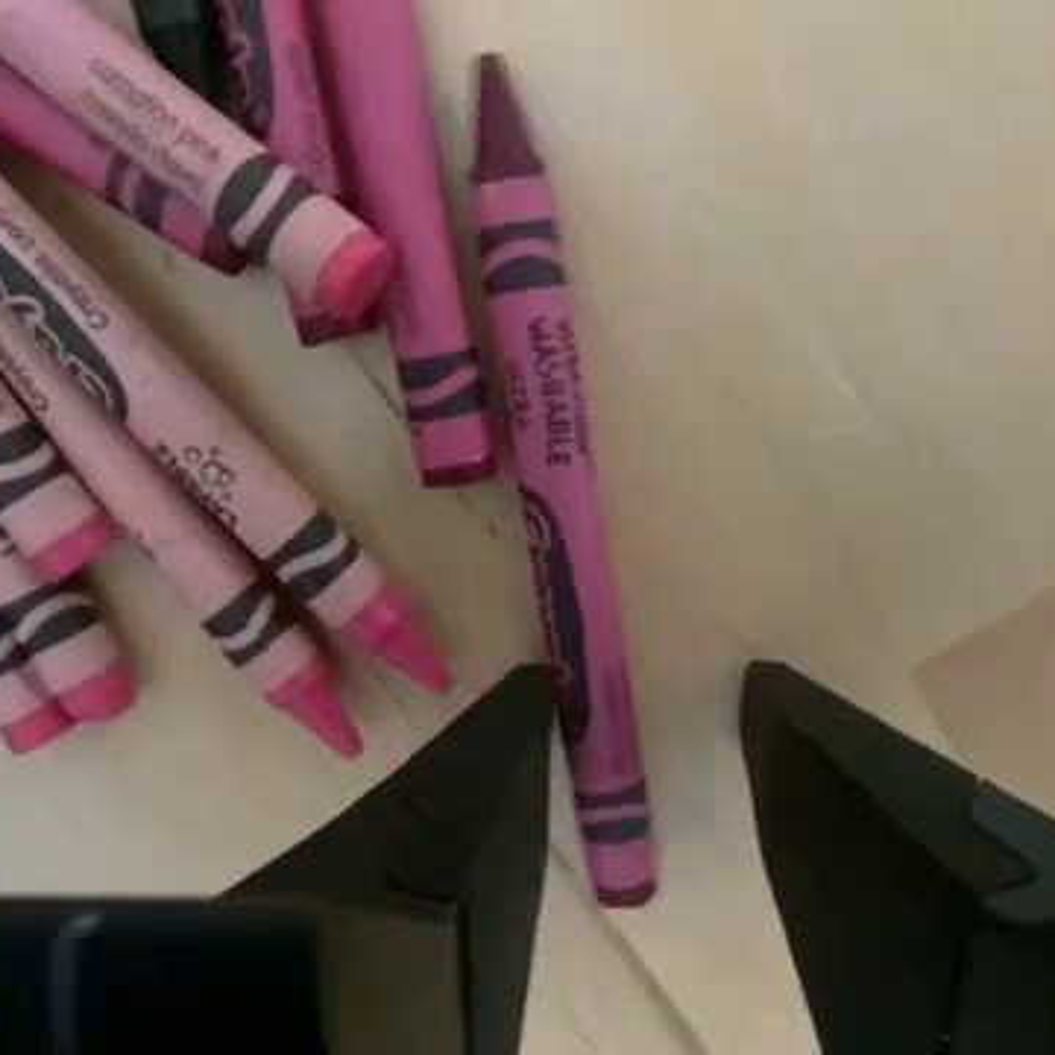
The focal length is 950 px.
Determine the length of the pink-maroon crayon @ (520, 230). Roughly is fine. Write numbers in words. -> Ninety-one millimetres.
What is the distance between the red crayon @ (276, 98) and the pink-maroon crayon @ (520, 230), measured point to point? Roughly is fine. Write numbers in words. -> Twenty-five millimetres.
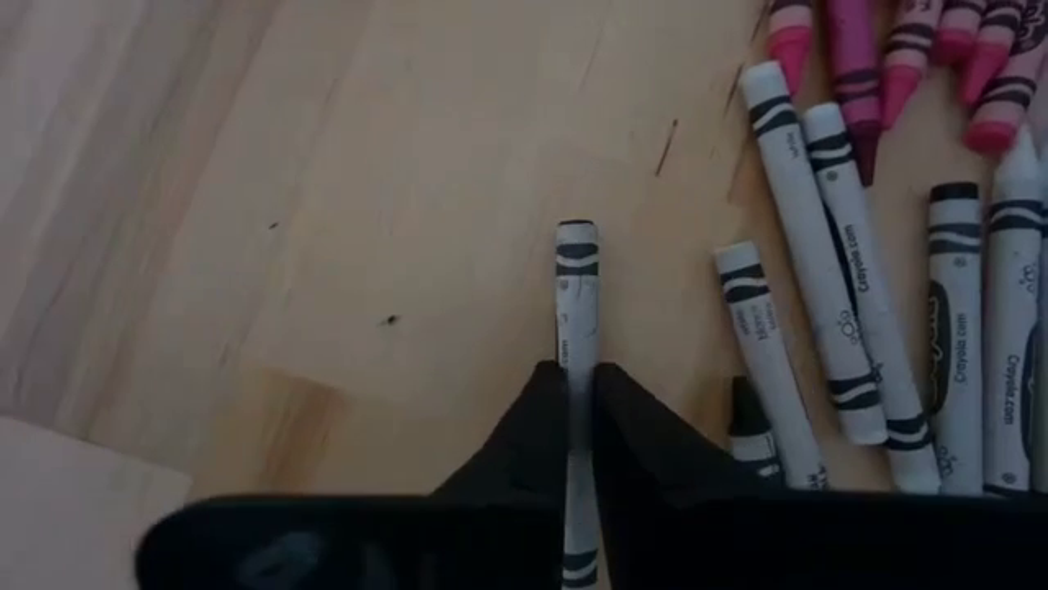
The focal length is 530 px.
Determine the length of the thin grey-white wax crayon @ (773, 115). Roughly is fine. Write numbers in words. -> Eighty-three millimetres.
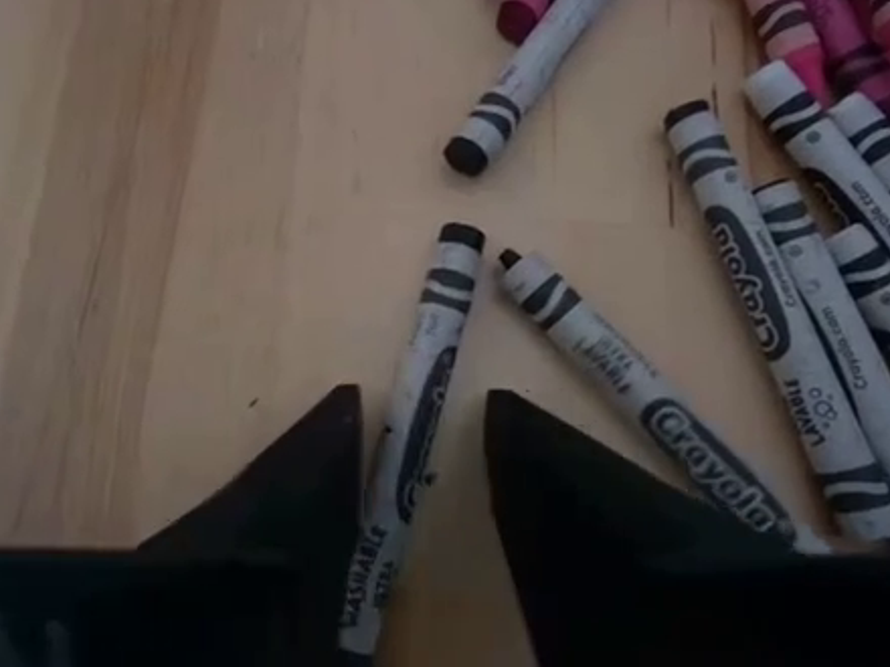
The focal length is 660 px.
Determine the length of the grey-white crayon @ (856, 488). Roughly is fine. Write numbers in words. -> Eighty millimetres.
